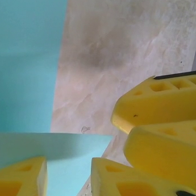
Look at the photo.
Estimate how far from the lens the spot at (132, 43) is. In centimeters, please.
22.5 cm
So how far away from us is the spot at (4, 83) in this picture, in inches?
4.2 in
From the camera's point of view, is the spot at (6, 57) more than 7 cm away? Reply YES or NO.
YES
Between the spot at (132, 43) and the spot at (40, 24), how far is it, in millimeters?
128 mm
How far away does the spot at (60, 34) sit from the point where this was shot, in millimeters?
132 mm
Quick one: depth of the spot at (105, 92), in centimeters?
20.3 cm
